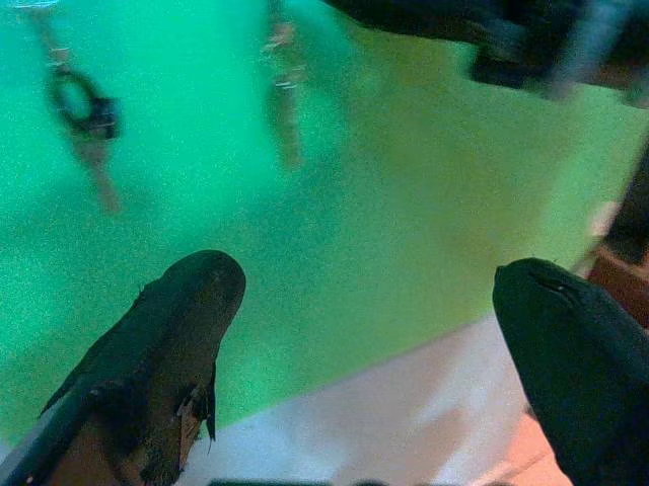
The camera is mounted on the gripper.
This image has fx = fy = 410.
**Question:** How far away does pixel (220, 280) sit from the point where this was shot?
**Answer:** approx. 3.5 inches

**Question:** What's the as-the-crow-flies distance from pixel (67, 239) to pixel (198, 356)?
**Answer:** approx. 6.3 inches

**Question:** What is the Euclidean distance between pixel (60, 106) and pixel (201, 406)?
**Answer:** approx. 5.9 inches

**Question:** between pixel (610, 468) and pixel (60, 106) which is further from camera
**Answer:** pixel (60, 106)

